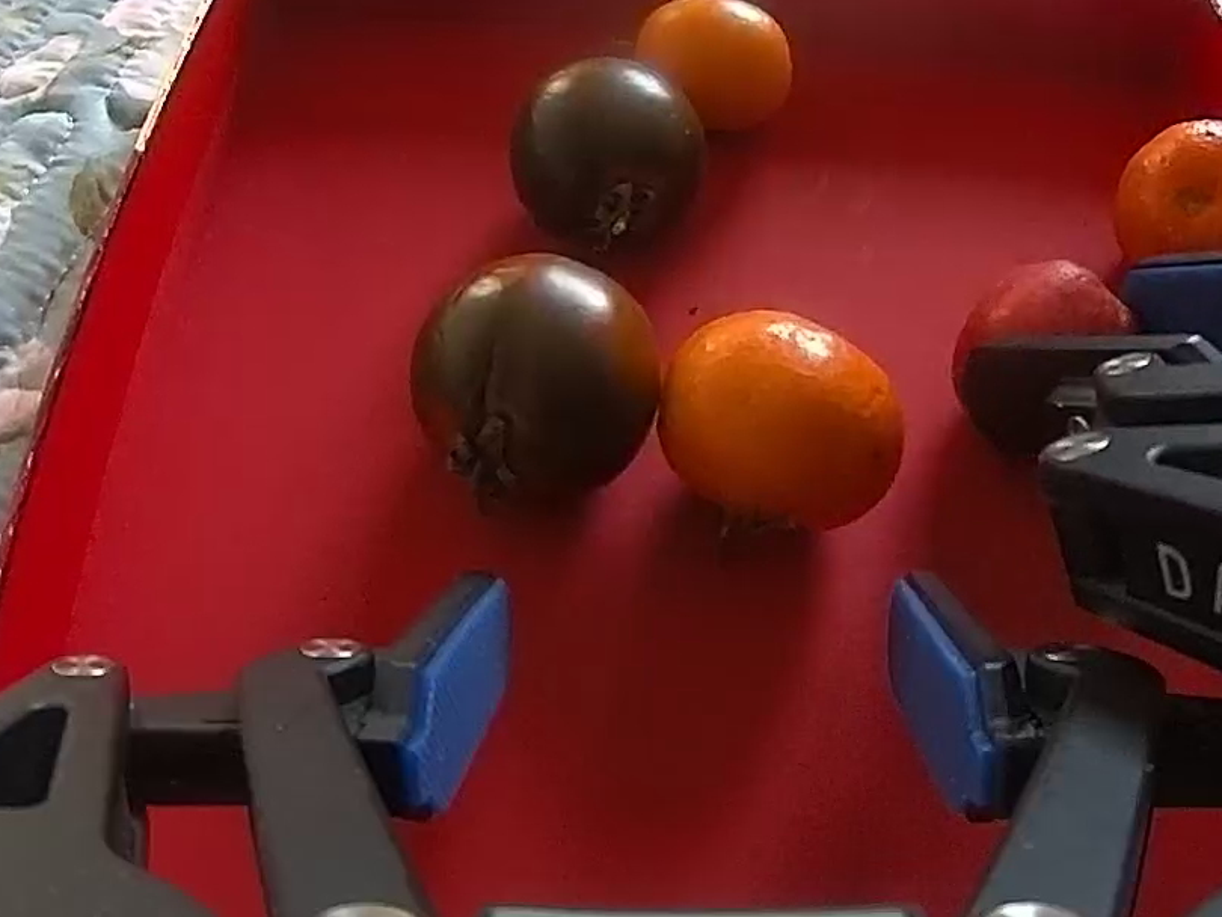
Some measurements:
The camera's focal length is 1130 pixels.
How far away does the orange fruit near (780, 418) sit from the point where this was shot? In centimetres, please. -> 16.7
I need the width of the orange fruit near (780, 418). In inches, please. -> 1.5
